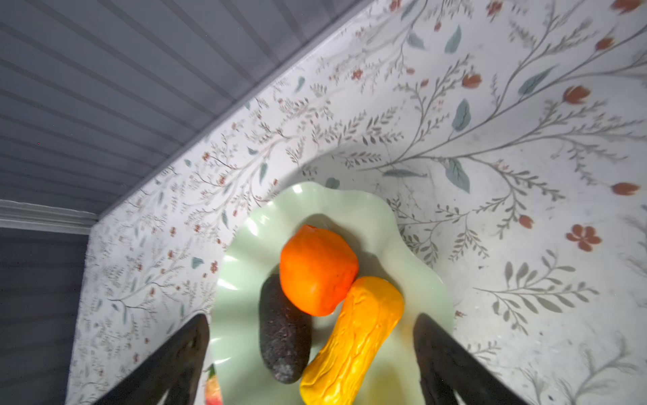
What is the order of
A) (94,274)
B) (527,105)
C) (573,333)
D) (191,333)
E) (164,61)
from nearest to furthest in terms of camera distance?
(191,333) → (573,333) → (527,105) → (164,61) → (94,274)

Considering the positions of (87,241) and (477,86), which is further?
(87,241)

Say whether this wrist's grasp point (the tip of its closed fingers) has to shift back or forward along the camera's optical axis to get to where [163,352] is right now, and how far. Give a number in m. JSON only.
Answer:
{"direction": "back", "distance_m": 0.023}

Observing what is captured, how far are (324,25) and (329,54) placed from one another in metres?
0.076

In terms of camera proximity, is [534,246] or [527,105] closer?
[534,246]

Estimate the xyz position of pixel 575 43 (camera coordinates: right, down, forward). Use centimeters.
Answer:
(21.7, -11.8, 18.6)

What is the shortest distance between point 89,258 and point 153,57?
1.832 feet

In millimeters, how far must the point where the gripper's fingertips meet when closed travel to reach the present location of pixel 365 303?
97

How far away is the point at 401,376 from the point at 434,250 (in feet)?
0.322

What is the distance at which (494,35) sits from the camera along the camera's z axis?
219mm

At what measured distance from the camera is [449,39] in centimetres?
24.0

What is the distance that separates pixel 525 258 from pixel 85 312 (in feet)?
2.693

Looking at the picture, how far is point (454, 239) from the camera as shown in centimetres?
20.0

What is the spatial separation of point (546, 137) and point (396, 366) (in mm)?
209

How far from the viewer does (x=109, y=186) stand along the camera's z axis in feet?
1.910

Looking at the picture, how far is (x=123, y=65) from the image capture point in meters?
0.343

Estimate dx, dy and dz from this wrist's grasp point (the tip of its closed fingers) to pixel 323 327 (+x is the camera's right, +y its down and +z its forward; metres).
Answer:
(0.013, 0.078, 0.145)

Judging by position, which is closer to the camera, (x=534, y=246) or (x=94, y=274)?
(x=534, y=246)

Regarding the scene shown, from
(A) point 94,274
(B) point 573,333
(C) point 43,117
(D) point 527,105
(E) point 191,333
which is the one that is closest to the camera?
(E) point 191,333

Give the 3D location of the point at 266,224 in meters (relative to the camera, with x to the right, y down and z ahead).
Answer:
(-0.051, 0.028, 0.249)

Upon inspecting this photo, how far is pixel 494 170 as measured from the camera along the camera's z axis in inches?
7.71

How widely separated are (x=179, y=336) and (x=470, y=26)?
1.091 feet

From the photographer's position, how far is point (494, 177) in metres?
0.195

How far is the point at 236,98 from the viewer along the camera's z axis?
44.2cm

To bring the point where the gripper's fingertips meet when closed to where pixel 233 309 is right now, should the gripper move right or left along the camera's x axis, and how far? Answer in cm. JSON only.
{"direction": "left", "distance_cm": 8.5}

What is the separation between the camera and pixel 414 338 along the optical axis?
0.098 meters

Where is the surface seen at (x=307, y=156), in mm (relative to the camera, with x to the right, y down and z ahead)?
(-6, -51, 304)
